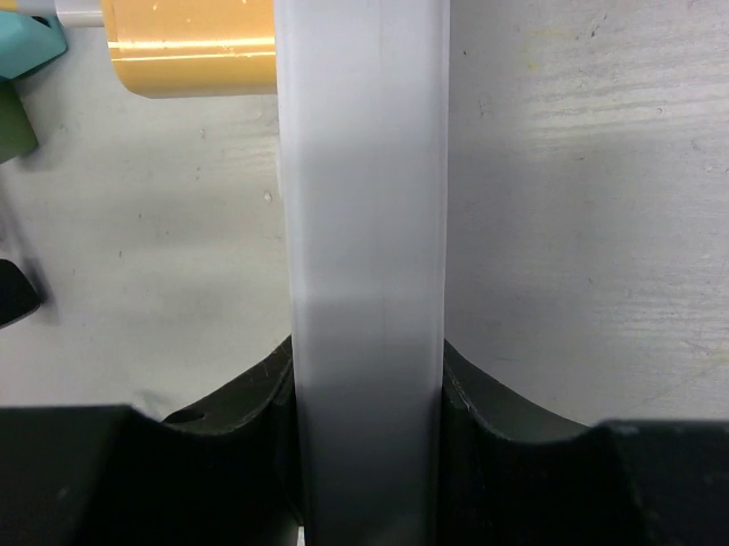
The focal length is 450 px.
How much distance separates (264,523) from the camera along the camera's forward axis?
0.237 feet

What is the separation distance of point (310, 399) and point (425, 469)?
28 mm

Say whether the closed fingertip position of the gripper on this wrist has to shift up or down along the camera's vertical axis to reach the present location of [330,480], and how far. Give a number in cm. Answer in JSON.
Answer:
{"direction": "down", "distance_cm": 2.3}

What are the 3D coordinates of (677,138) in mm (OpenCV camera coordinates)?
(82, -38, 119)

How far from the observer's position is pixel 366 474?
0.300 feet

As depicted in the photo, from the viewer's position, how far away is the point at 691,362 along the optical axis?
0.13 metres

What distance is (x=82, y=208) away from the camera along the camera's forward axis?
0.764 ft

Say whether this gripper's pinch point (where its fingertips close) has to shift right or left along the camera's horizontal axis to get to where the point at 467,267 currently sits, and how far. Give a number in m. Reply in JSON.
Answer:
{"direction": "right", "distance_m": 0.033}

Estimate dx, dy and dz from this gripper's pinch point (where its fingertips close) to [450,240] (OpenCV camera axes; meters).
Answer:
(0.027, -0.031, 0.003)

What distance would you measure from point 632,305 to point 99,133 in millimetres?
239

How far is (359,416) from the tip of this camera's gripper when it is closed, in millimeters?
61

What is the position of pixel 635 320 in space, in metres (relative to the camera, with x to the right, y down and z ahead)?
(0.078, 0.012, 0.133)

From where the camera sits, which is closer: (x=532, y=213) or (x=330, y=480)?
(x=330, y=480)

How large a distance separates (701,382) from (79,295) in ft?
0.95

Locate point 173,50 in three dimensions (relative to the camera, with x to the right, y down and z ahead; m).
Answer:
(-0.045, -0.052, 0.100)

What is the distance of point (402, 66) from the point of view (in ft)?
0.25

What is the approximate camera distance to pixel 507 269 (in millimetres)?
146

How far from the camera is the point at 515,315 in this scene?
0.15 metres

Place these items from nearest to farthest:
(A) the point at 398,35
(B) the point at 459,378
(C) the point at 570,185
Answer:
(A) the point at 398,35
(B) the point at 459,378
(C) the point at 570,185

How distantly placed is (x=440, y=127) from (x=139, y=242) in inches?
7.48

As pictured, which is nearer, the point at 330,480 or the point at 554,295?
the point at 330,480

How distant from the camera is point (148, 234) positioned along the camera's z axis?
21.5cm

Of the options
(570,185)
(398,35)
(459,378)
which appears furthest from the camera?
(570,185)

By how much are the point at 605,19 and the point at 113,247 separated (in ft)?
0.76

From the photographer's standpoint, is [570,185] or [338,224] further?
[570,185]

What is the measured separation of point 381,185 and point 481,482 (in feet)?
0.17

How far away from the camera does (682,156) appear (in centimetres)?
12.0
